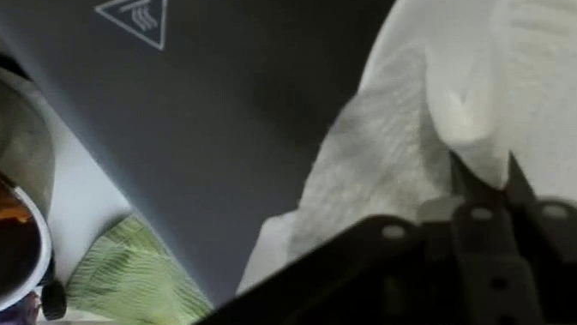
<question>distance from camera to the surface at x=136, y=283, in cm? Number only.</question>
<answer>51.6</answer>
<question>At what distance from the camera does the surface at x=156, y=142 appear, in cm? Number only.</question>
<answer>16.6</answer>
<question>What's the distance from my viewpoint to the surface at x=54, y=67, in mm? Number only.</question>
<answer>149</answer>
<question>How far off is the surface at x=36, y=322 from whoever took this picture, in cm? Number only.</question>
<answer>49.8</answer>
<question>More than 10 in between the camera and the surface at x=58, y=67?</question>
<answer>no</answer>
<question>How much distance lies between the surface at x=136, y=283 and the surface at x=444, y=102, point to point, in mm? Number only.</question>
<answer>413</answer>
